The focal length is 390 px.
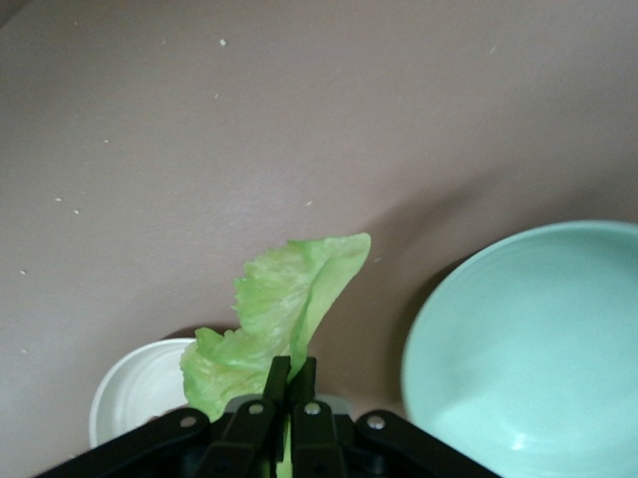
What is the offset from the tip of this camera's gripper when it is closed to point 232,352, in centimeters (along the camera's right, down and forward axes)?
(-3.0, -0.9, 1.2)

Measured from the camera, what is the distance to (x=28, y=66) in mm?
302

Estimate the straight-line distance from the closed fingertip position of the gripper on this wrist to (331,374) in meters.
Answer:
0.134

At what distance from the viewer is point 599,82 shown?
22.4cm

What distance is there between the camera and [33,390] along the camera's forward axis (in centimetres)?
35.7

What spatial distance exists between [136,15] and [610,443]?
0.438 metres

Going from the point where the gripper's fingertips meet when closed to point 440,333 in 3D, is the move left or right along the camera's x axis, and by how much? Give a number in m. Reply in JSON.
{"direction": "right", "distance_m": 0.090}

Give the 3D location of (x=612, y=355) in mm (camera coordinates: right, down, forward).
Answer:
(183, 72, 240)

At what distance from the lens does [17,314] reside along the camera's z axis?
346mm

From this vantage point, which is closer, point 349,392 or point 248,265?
point 248,265

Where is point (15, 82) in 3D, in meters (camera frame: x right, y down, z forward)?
(-0.246, -0.127, 0.307)

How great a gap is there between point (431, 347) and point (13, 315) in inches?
14.35

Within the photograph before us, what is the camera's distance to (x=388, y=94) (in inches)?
9.84

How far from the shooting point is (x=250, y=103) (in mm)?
270

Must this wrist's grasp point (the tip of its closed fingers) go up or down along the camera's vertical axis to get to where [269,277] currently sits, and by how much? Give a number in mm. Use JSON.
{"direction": "up", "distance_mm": 45}

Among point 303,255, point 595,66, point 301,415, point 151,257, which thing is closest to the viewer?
point 301,415

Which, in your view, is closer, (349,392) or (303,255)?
(303,255)

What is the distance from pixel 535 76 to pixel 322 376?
248 millimetres

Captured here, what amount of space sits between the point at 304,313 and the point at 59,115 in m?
0.281

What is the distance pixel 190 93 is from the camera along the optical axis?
0.912 feet

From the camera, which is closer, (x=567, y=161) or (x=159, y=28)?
(x=567, y=161)

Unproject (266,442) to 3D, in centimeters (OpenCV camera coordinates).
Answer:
(-1.5, 5.6, 10.6)

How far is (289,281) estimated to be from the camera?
0.158 metres

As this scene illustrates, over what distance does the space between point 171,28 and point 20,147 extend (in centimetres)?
16.7

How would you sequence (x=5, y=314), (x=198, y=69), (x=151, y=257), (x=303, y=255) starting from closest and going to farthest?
(x=303, y=255)
(x=198, y=69)
(x=151, y=257)
(x=5, y=314)

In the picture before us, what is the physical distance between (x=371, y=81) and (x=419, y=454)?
0.221 meters

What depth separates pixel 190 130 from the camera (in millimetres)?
283
